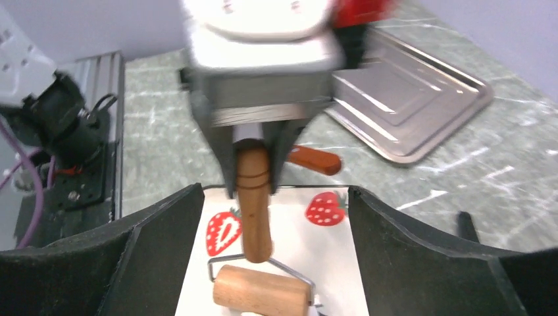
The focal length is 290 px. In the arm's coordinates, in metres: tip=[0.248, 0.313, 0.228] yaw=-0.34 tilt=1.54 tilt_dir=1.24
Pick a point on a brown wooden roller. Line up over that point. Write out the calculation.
Brown wooden roller: pixel (268, 294)
Where the gripper would land: (273, 192)
Gap right in the image ≈ -0.024 m
Gap up in the image ≈ -0.011 m
Image right, in the arm's axes = (cos(yaw), sin(yaw)) = (cos(-0.34), sin(-0.34)) = (0.943, -0.333)
Image up, in the arm's axes = (-sin(yaw), cos(yaw)) = (0.333, 0.943)
Move = gap right × image right + gap up × image up = -0.024 × (0.943, -0.333) + (-0.011) × (0.333, 0.943) = (-0.026, -0.002) m
New position = tip + move = (0.248, 0.313) + (-0.026, -0.002) = (0.222, 0.311) m
Length of the move = √((-0.026)² + (-0.002)²) = 0.026 m
Lined up already (within 0.02 m)? 0.026 ≥ 0.02, so no
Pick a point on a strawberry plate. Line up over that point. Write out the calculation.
Strawberry plate: pixel (308, 220)
Where the gripper would land: (273, 192)
Gap right in the image ≈ 0.020 m
Gap up in the image ≈ 0.088 m (measured in the arm's xy plane; from this camera angle, the point appears below the landing spot)
Image right, in the arm's axes = (cos(yaw), sin(yaw)) = (cos(-0.34), sin(-0.34)) = (0.943, -0.333)
Image up, in the arm's axes = (-sin(yaw), cos(yaw)) = (0.333, 0.943)
Move = gap right × image right + gap up × image up = 0.020 × (0.943, -0.333) + 0.088 × (0.333, 0.943) = (0.048, 0.076) m
New position = tip + move = (0.248, 0.313) + (0.048, 0.076) = (0.296, 0.389) m
Length of the move = √(0.048² + 0.076²) = 0.090 m
Lined up already (within 0.02 m)? 0.090 ≥ 0.02, so no
